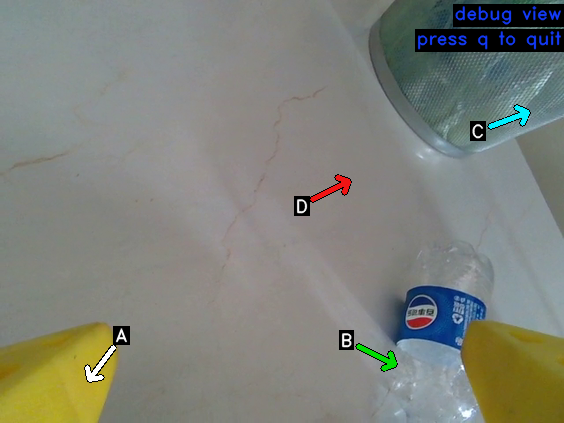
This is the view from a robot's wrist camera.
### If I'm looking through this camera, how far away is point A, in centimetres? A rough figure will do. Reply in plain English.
8 centimetres or so.

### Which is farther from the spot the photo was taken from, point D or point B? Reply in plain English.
Point D is farther.

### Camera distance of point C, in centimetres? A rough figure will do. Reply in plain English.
Around 34 centimetres.

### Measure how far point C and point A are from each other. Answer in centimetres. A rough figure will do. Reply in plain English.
The distance is about 41 centimetres.

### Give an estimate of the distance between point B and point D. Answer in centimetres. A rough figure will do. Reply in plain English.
~15 centimetres

